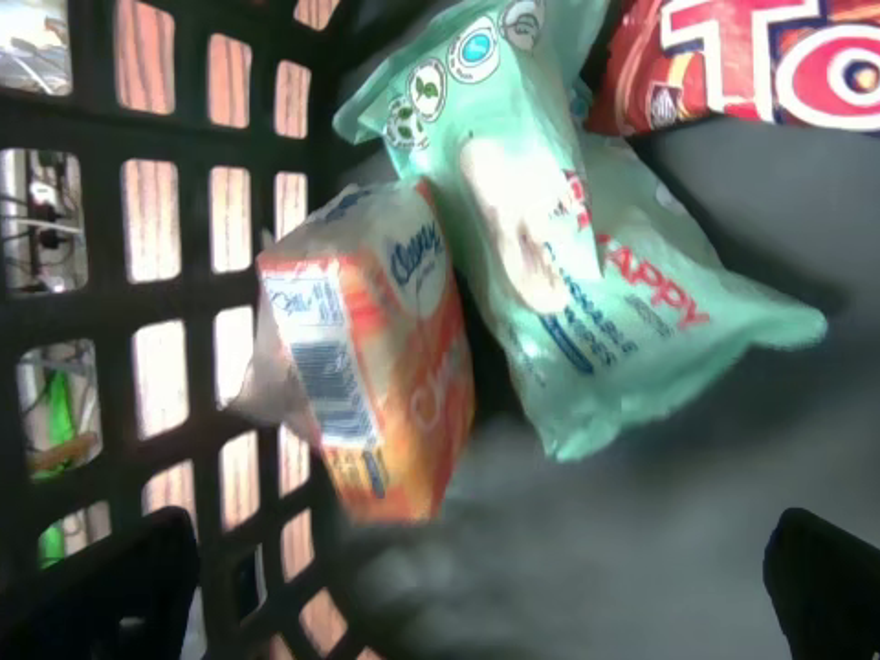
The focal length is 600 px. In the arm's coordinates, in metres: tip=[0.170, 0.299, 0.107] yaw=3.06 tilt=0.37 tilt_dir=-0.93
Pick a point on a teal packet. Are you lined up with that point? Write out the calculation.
Teal packet: pixel (615, 358)
Spot straight below the gripper: (528, 434)
Gap right in the picture: about 0.019 m
Gap up in the picture: about 0.021 m
Picture right, in the arm's axes = (cos(yaw), sin(yaw)) = (cos(3.06), sin(3.06)) = (-0.997, 0.082)
Picture up, in the arm's axes = (-sin(yaw), cos(yaw)) = (-0.082, -0.997)
Move = gap right * picture right + gap up * picture up = 0.019 * (-0.997, 0.082) + 0.021 * (-0.082, -0.997) = (-0.021, -0.019) m
Goal = tip + move = (0.170, 0.299) + (-0.021, -0.019) = (0.149, 0.280) m
Distance to move = sqrt((-0.021)^2 + (-0.019)^2) = 0.028 m
Lined up (within 0.02 m)? 0.028 >= 0.02, so no
